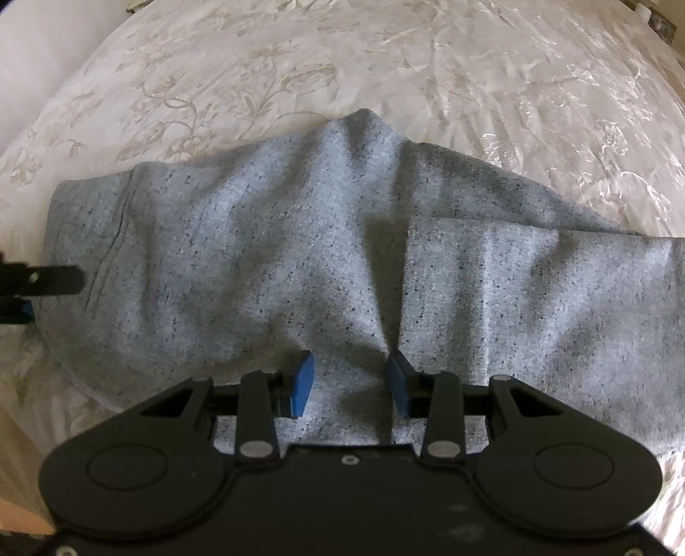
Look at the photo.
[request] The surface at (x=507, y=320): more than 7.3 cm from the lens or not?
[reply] yes
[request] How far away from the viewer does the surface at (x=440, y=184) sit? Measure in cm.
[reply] 21.0 cm
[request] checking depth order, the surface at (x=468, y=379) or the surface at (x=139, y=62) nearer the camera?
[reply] the surface at (x=468, y=379)
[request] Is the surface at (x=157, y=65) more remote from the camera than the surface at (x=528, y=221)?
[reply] yes
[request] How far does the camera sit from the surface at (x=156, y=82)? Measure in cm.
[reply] 29.2 cm
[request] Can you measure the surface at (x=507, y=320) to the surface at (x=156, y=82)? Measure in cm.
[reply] 46.6 cm
